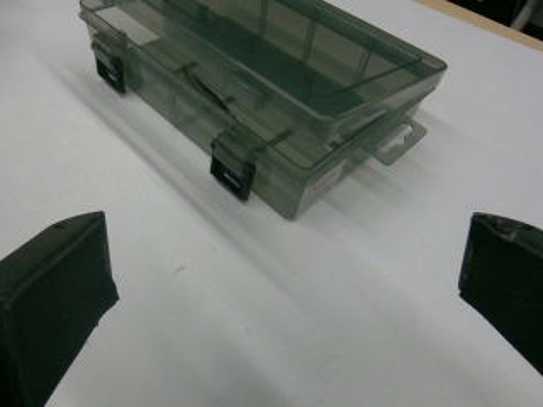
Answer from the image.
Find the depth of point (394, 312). Somewhere near 17.1 centimetres.
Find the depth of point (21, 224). Somewhere near 17.1 centimetres.
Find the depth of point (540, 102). Somewhere near 29.8 centimetres.
